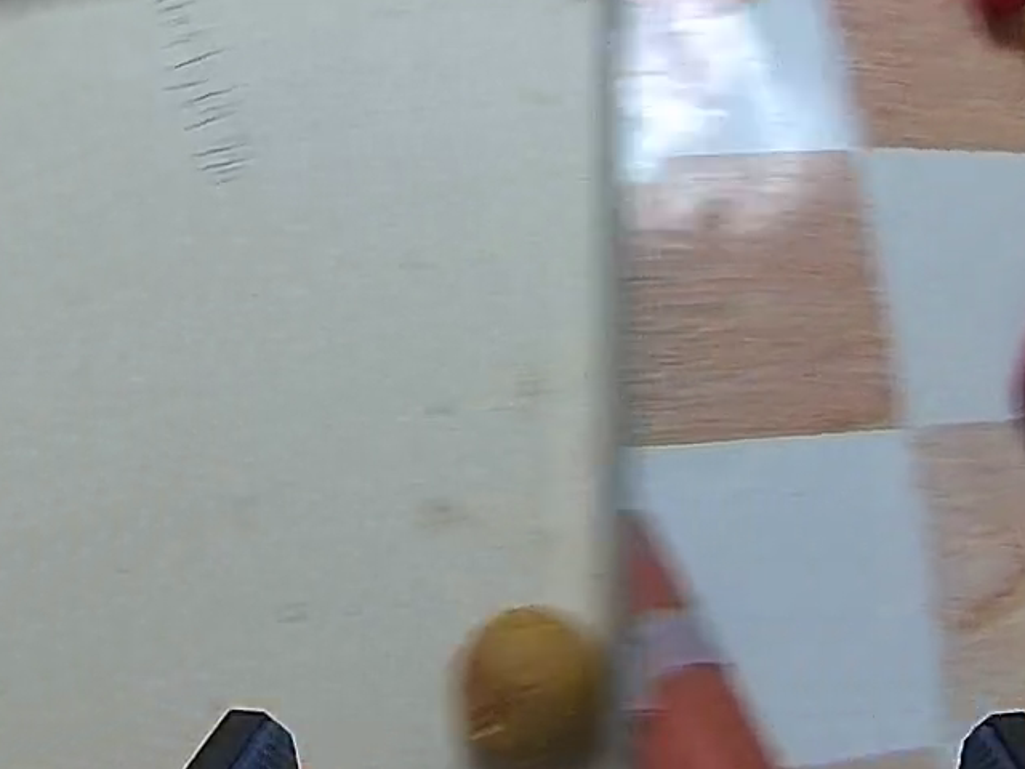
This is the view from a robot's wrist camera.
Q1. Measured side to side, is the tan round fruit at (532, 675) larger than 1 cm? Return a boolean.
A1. true

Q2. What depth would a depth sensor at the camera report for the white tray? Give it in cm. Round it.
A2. approximately 19 cm

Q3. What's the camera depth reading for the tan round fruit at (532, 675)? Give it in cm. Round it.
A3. approximately 16 cm

